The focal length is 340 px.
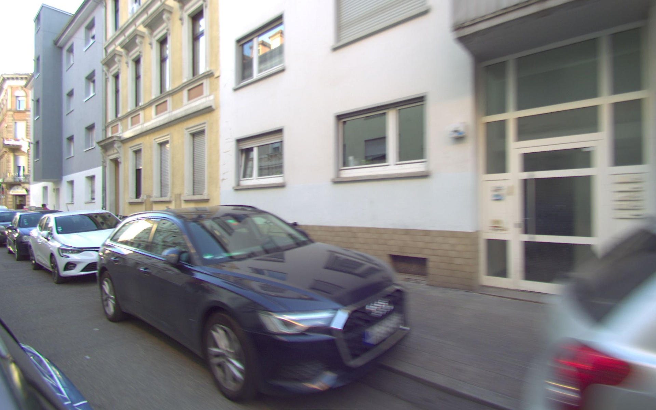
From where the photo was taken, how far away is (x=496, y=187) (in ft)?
17.4

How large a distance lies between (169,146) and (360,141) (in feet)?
22.9

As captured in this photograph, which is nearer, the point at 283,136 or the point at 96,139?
the point at 283,136

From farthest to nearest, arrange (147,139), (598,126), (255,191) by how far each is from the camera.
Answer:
(147,139), (255,191), (598,126)

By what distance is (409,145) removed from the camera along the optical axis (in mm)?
11200

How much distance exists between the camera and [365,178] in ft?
21.2

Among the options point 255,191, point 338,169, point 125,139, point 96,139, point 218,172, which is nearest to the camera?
point 338,169

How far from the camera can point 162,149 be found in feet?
42.2

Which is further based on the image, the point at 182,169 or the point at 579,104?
the point at 182,169

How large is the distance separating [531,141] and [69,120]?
2502 centimetres

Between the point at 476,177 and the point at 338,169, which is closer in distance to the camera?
the point at 476,177

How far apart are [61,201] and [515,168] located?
85.8 feet

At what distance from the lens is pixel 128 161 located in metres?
14.7

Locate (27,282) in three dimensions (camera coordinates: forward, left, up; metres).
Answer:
(7.26, 6.29, -1.62)

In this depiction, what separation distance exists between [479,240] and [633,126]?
2532 mm

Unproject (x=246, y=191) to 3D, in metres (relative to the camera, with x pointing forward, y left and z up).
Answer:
(9.04, 2.02, 0.31)

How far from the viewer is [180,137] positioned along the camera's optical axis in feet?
37.9

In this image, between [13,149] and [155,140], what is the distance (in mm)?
39262

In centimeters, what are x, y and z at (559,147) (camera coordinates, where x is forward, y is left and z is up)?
(476, -331, 76)

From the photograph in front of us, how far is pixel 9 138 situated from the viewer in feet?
130

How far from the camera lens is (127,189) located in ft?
48.5

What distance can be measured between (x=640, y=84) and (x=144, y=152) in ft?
47.5

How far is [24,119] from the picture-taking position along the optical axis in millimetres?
39846
